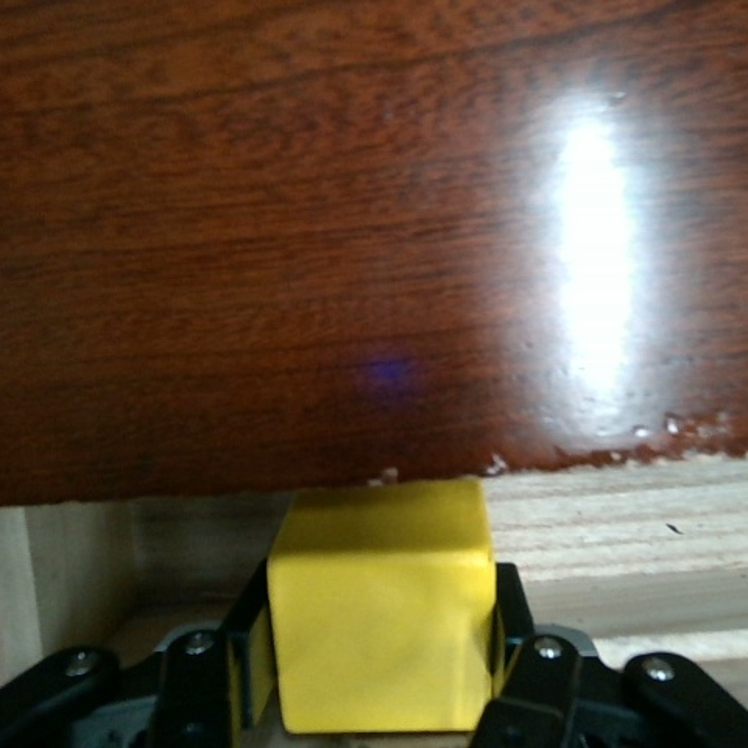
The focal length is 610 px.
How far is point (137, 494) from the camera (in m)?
0.111
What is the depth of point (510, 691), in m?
0.101
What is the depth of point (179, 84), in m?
0.106
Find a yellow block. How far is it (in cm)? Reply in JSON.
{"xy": [382, 572], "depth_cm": 12.9}
